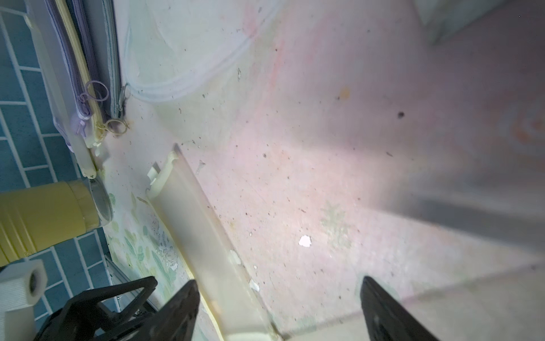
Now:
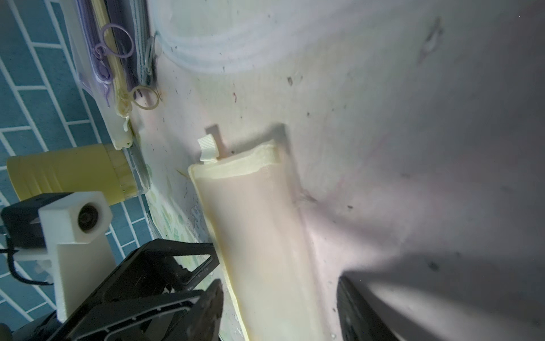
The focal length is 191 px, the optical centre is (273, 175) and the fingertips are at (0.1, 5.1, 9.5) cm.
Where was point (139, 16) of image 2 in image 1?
[115, 75]
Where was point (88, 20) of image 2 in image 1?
[75, 78]
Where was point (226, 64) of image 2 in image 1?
[173, 94]
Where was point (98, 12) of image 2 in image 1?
[83, 74]
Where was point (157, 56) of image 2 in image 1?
[126, 98]
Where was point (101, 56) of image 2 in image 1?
[84, 101]
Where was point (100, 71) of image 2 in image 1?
[83, 110]
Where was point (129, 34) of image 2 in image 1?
[106, 86]
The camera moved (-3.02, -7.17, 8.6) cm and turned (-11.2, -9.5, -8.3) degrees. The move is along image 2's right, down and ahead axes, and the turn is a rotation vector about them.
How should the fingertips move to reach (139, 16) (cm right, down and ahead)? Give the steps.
Same point in image 1: (115, 75)
Lens distortion: small
With the camera's turn undone = (115, 75) rotated by (11.2, 9.5, 8.3) degrees = (164, 16)
Parallax in x = 164 - 139 = 25 px
Pixels from centre = 164 - 273 = -109 px
Depth = (focal length * move right - pixels from centre * move ahead) / parallax = (191 * (-3.02) - (-109) * 8.6) / 25 = (-576.82 - (-937.4)) / 25 = 360.58 / 25 = 14.4 cm
Right of the camera ~ -10.1 cm
Down from the camera ~ -11.2 cm
From the fingertips = (right, down, depth) - fingertips = (-10.1, -11.2, 14.4) - (0.1, 5.1, 9.5) = (-10.2, -16.3, 4.9) cm
Is that point where the fingertips would close? no
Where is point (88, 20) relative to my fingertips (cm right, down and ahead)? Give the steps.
Same point in image 1: (75, 78)
Lens distortion: small
With the camera's turn undone = (75, 78) rotated by (11.2, 9.5, 8.3) degrees = (129, 18)
Parallax in x = 129 - 88 = 41 px
Pixels from centre = 129 - 273 = -144 px
Depth = (focal length * move right - pixels from centre * move ahead) / parallax = (191 * (-3.02) - (-144) * 8.6) / 41 = (-576.82 - (-1238.4)) / 41 = 661.58 / 41 = 16.1 cm
Right of the camera ~ -15.7 cm
Down from the camera ~ -12.2 cm
From the fingertips = (right, down, depth) - fingertips = (-15.7, -12.2, 16.1) - (0.1, 5.1, 9.5) = (-15.8, -17.3, 6.6) cm
Is that point where the fingertips would close? no
